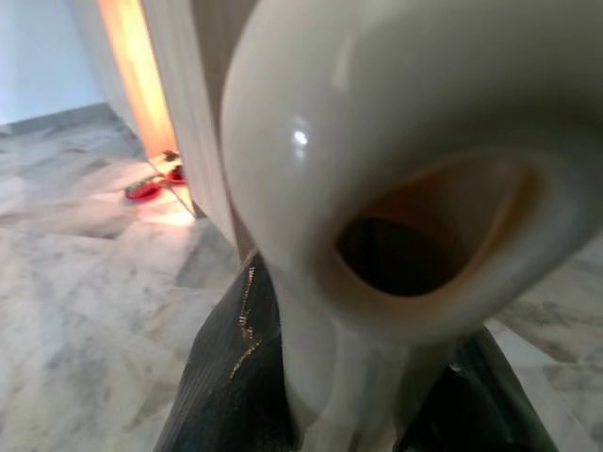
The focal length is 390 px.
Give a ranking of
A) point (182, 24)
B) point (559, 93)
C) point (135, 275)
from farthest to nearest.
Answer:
point (135, 275) > point (182, 24) > point (559, 93)

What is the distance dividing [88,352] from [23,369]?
15.0 cm

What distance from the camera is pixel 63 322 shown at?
3.448 feet

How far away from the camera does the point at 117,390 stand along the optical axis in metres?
0.873

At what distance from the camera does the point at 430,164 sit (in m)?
0.056

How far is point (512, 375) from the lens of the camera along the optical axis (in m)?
0.066

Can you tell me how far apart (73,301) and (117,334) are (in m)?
0.224

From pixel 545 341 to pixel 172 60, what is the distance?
1.127 m

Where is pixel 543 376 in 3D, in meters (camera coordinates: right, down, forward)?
(0.532, 0.333, 0.842)

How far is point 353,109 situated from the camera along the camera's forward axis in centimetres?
5.2

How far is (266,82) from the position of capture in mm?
58

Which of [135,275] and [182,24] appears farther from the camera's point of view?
[135,275]

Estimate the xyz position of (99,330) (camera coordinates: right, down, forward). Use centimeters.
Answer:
(-53.6, 27.8, 101.8)

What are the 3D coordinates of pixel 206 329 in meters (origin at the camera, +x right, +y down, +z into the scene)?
(-0.018, 0.019, 0.071)

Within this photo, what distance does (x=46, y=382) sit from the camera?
90.7cm

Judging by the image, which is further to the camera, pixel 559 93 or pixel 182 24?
pixel 182 24

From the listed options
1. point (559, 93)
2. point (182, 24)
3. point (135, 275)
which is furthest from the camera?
point (135, 275)

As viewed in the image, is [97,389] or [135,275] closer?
[97,389]

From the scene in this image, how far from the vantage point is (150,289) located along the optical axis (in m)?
1.128

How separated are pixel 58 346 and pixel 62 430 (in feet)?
0.785

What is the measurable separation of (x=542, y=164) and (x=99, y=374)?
106.1 centimetres

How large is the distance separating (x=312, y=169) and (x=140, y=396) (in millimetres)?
961

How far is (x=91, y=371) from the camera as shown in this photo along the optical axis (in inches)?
36.15
